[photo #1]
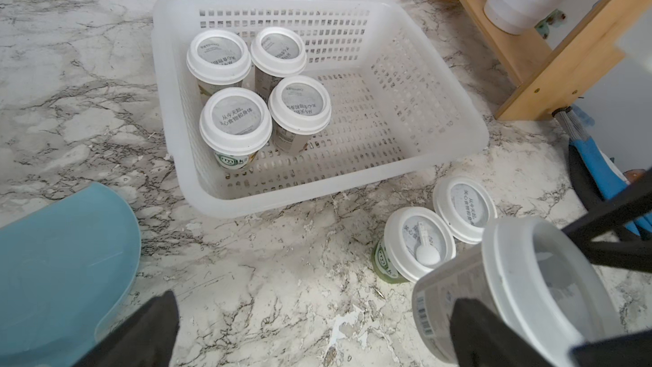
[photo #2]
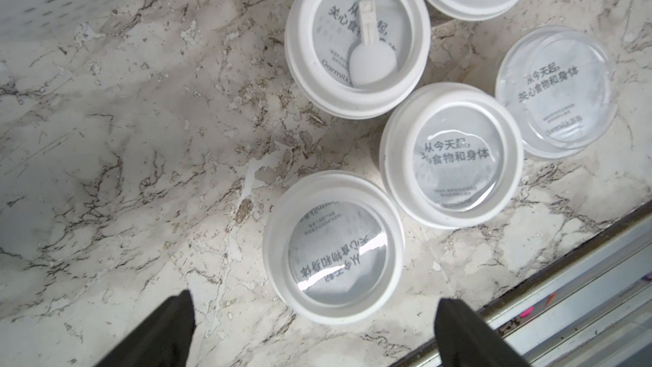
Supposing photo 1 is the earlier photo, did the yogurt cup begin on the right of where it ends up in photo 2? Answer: No
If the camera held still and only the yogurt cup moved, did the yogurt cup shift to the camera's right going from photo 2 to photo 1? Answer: No
